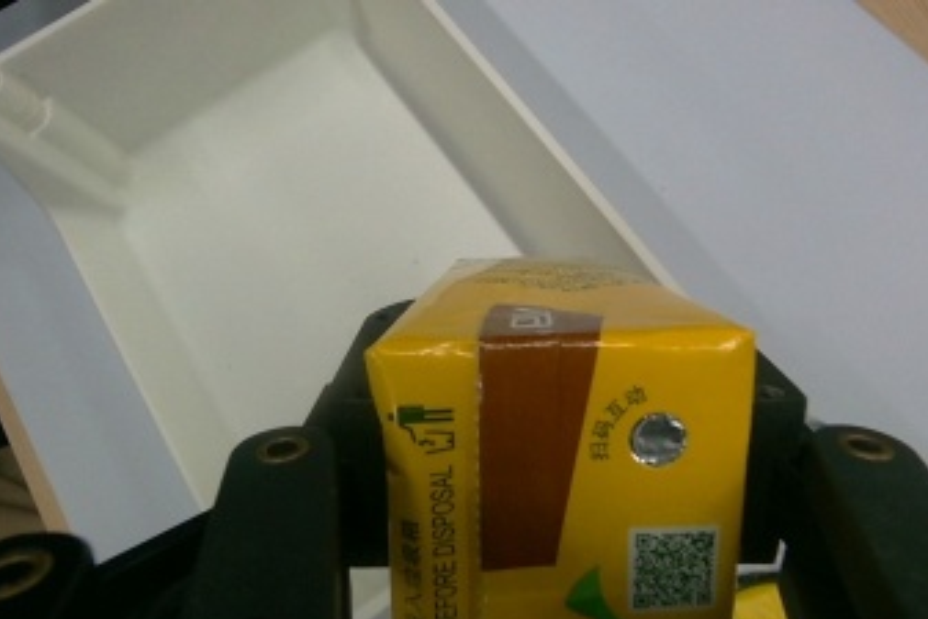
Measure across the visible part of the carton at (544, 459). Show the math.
Actual size ≈ 4.2 cm
Endpoints: (389, 459), (744, 459)
Size in pixels = 744 - 389 = 355 px
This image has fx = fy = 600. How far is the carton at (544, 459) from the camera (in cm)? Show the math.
Depth = focal length · actual size / size in pixels = 600 · 4.2 / 355 = 7.1 cm
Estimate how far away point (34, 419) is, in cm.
30.7
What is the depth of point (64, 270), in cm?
32.8
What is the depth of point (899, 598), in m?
0.05
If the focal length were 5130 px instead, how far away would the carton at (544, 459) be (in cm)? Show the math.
Depth = focal length · actual size / size in pixels = 5130 · 4.2 / 355 = 60.7 cm
